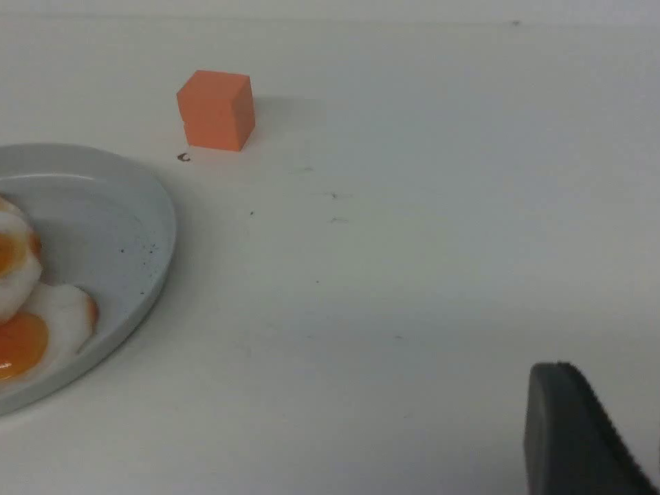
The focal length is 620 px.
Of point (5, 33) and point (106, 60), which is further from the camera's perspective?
point (5, 33)

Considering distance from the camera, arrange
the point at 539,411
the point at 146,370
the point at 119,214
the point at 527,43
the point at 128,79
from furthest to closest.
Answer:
1. the point at 527,43
2. the point at 128,79
3. the point at 119,214
4. the point at 146,370
5. the point at 539,411

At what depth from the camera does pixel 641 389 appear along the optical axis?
0.270 meters

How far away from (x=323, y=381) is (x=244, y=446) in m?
0.044

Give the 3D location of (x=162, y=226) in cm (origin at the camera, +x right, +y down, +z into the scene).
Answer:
(-9.1, -1.1, 34.8)

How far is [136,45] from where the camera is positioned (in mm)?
524

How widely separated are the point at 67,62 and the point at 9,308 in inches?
10.75

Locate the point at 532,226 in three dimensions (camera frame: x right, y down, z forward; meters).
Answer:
(0.116, -0.012, 0.352)

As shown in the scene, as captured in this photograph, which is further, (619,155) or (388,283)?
(619,155)

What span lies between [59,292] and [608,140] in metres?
0.347

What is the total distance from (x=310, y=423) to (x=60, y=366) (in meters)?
0.107

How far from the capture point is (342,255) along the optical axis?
0.339 meters

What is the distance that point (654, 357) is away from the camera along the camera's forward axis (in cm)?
28.2

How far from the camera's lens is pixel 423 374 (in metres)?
0.280

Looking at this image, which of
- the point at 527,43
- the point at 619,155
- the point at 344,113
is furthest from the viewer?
the point at 527,43

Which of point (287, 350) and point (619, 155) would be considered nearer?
point (287, 350)

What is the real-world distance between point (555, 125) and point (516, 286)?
16.4 cm

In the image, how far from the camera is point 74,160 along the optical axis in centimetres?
38.6

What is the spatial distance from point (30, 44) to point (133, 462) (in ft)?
1.327

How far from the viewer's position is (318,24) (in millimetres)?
553

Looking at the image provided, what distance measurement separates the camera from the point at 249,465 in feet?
0.824

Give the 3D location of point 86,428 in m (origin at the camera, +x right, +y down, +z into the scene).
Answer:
(-0.101, 0.076, 0.267)

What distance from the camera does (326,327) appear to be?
302mm
